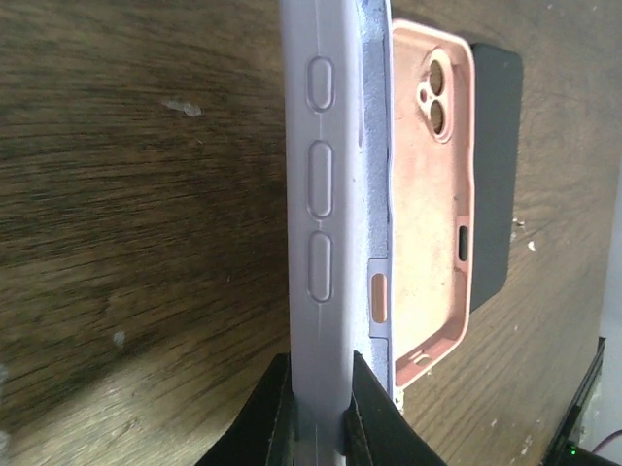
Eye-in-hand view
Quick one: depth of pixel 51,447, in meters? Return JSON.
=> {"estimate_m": 0.085}
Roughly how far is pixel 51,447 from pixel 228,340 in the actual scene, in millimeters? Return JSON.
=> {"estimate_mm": 48}
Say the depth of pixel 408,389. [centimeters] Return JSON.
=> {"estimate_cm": 19.7}
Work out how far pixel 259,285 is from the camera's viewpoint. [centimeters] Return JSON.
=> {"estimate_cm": 12.1}
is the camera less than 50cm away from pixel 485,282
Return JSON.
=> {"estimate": true}
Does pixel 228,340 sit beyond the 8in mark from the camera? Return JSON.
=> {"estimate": false}
